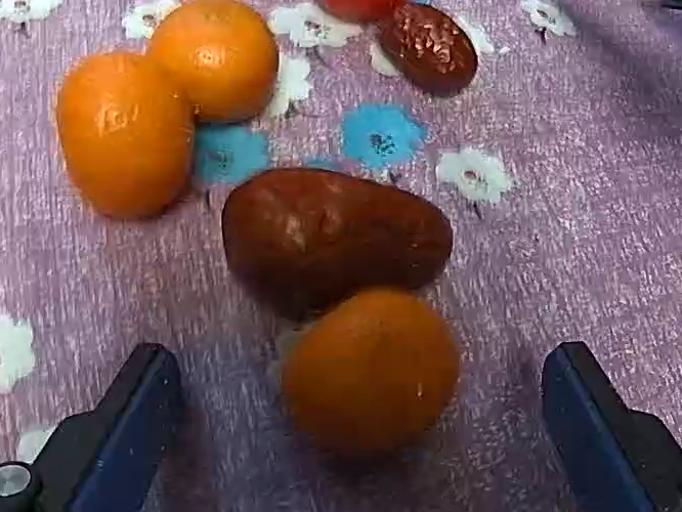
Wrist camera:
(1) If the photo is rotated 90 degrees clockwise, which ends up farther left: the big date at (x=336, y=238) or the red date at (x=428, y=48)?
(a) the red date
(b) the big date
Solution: b
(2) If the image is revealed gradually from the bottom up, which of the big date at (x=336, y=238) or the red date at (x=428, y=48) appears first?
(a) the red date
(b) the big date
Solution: b
